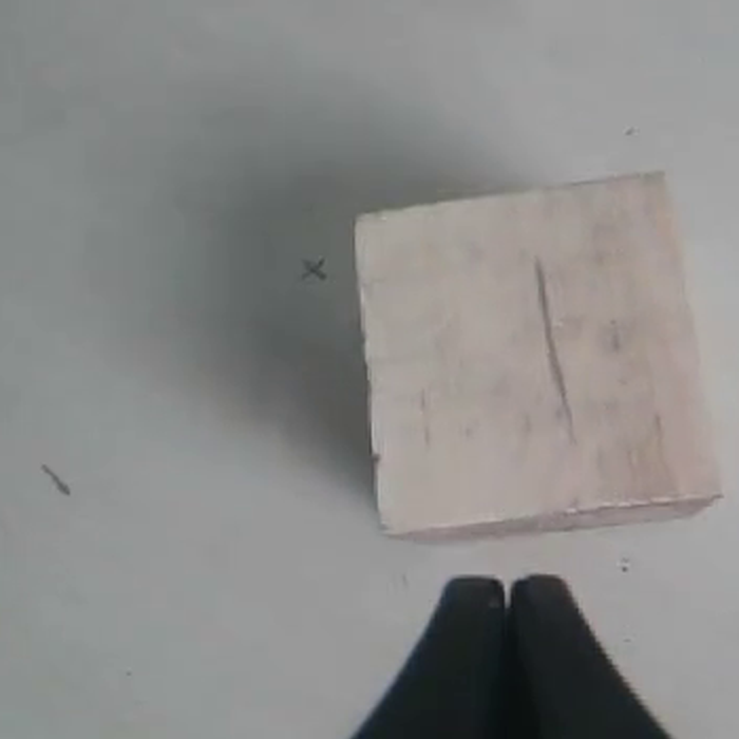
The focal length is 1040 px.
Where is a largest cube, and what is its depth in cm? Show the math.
Position in the image: (537, 351)
Opposite edges: (369, 383), (695, 337)
Apparent size = √((695 - 369)² + (383 - 337)²) = 329 px
Real size ≈ 7.6 cm
Distance from the camera = focal length · real size / apparent size = 1040 · 7.6 / 329 = 24.0 cm
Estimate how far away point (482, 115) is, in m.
0.342
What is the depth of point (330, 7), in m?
0.356
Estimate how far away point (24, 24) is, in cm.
36.6
